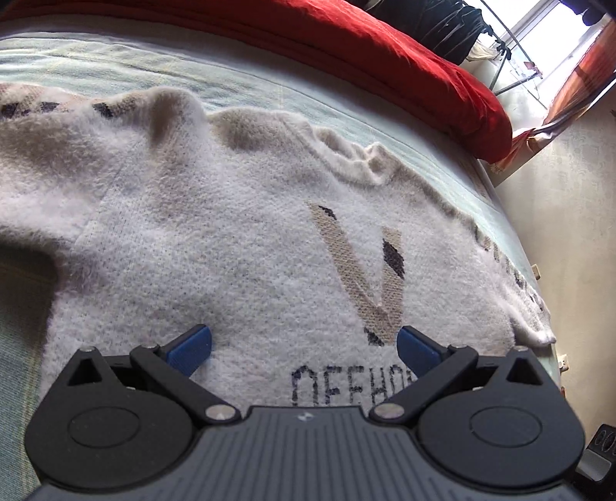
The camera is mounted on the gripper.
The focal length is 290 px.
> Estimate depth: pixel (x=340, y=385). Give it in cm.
16 cm
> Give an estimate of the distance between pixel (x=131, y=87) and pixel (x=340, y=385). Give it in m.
0.35 m
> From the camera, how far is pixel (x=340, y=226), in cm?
24 cm
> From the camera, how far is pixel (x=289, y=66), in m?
0.42 m
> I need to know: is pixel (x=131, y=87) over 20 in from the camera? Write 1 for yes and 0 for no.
0
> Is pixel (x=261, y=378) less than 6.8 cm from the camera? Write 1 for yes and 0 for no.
0
